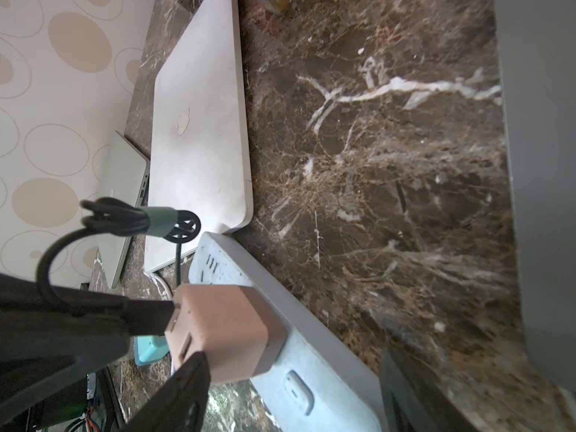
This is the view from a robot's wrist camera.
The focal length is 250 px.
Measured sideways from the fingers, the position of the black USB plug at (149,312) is 63 mm to the left.
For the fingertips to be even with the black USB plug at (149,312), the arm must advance 15 mm.
